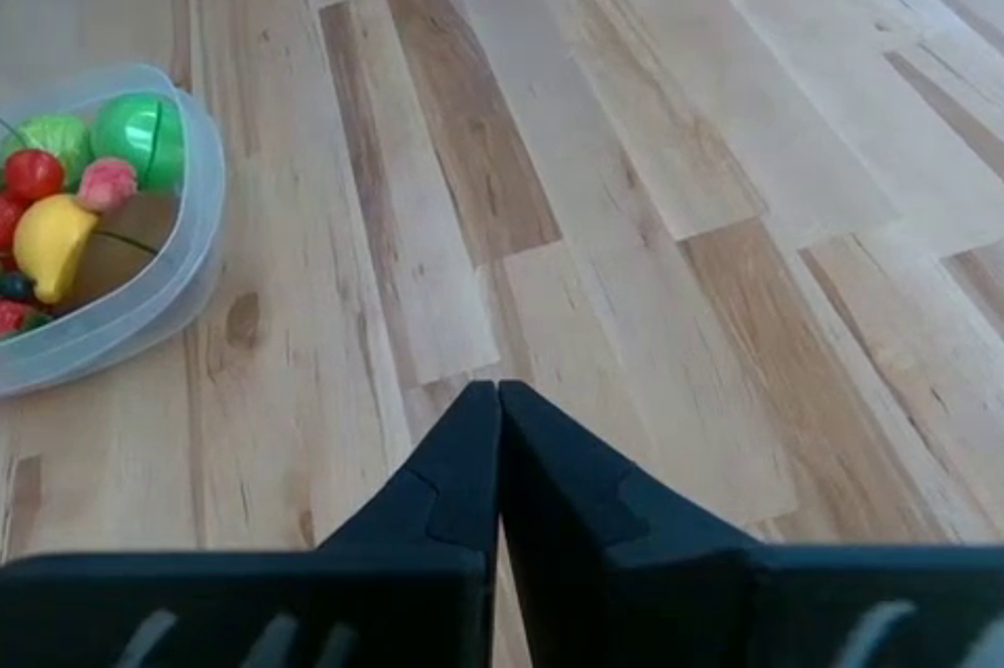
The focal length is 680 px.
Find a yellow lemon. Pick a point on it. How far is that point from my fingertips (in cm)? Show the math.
Where the fingertips would meet: at (504, 411), depth ≈ 10.9 cm
Yellow lemon: at (55, 227), depth ≈ 30.6 cm
Ahead = object depth - fingertip depth = 30.6 - 10.9 = 19.7 cm
Right of the fingertips ≈ -18.3 cm
Down from the fingertips ≈ -4.9 cm
Straight-line distance = √(ahead² + right² + down²) = √(19.7² + (-18.3)² + (-4.9)²) = 27.3 cm
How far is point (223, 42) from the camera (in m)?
0.445
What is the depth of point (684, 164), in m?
0.322
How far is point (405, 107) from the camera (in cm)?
37.9
